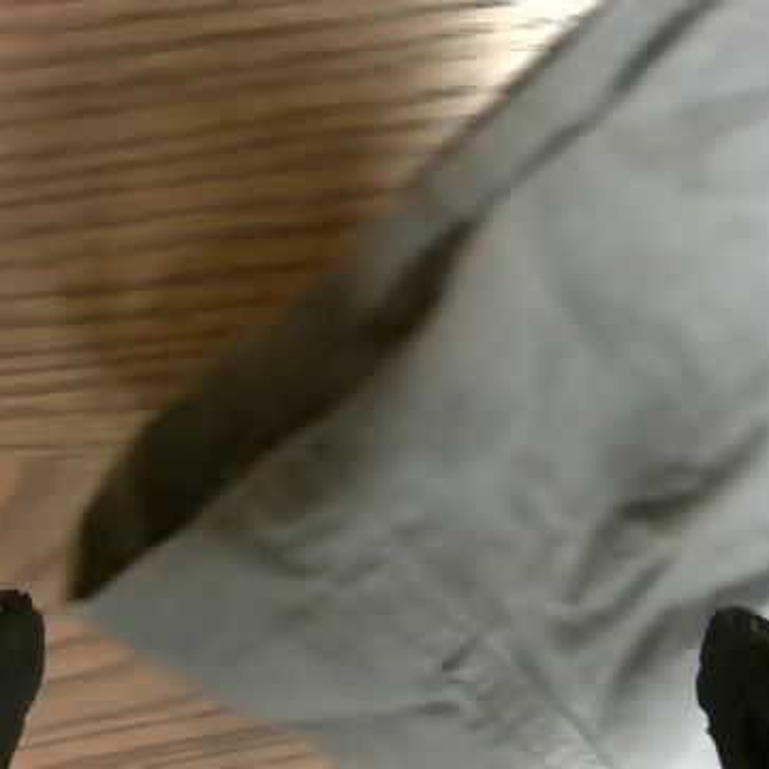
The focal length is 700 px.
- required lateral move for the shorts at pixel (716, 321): right
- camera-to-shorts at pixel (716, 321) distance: 4.6 inches
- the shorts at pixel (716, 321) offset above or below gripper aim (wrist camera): up: 1.2 inches
